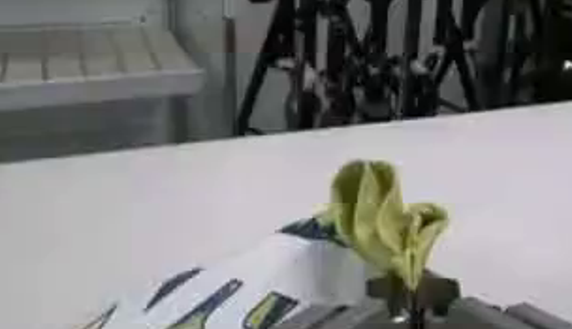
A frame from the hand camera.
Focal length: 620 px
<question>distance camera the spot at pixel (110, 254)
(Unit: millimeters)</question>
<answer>I'd estimate 449 mm.</answer>
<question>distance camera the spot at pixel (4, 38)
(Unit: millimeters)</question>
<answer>I'd estimate 1219 mm.</answer>
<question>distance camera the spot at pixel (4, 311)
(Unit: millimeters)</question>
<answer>I'd estimate 395 mm.</answer>
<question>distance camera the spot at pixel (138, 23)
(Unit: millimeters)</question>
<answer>I'd estimate 1348 mm.</answer>
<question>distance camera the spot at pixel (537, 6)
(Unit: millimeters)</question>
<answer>I'd estimate 1440 mm.</answer>
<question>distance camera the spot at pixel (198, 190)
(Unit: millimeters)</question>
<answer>I'd estimate 536 mm.</answer>
